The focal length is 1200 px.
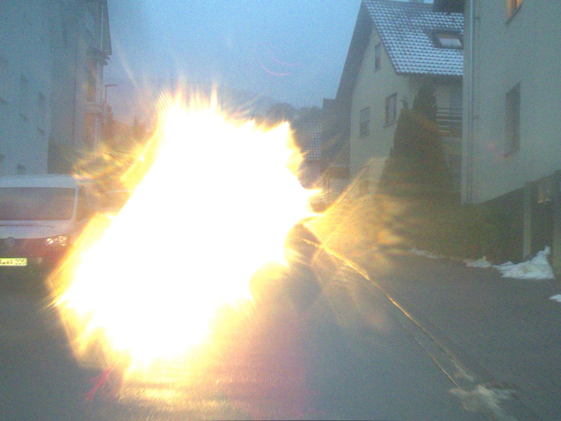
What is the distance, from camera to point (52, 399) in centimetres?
880

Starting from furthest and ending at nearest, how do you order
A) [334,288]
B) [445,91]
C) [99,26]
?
[99,26]
[445,91]
[334,288]

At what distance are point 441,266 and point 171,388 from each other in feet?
47.4

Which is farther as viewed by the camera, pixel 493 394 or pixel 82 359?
pixel 82 359

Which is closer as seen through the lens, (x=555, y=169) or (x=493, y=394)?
(x=493, y=394)

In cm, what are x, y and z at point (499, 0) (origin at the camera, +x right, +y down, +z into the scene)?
(499, -474, 2729)

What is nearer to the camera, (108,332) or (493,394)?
(493,394)

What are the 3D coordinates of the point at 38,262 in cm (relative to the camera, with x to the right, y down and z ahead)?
(-358, 77, 1778)

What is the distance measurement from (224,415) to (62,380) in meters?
2.00

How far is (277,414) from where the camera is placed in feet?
27.5

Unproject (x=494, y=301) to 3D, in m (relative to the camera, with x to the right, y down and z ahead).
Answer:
(2.77, 1.17, 15.57)

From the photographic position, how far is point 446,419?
813 centimetres

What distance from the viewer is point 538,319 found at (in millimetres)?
13450

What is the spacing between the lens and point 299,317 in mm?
14305

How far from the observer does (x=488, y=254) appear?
23.0m

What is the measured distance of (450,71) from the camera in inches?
1990

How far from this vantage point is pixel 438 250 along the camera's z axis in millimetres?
27843

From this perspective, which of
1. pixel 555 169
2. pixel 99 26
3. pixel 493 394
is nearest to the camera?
pixel 493 394

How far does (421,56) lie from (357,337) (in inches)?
1573

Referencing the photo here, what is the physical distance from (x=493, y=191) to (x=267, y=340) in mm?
16325

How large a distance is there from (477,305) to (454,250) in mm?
11000

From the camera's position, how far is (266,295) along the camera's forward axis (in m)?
18.2

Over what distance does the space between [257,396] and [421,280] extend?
11079 mm
